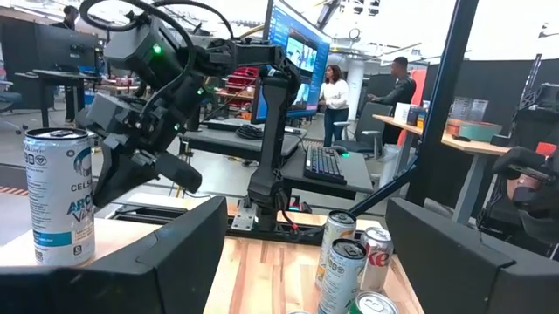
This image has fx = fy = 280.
<question>In a horizontally flipped copy of this photo, is the green can at (369, 300) to the right or left of the tall can at (57, 148)?
A: right
B: left</question>
<answer>B</answer>
<question>Would nudging the green can at (369, 300) a little to the left in the camera's view make the gap between the green can at (369, 300) and the gripper larger or smaller?
A: larger
B: smaller</question>
<answer>B</answer>
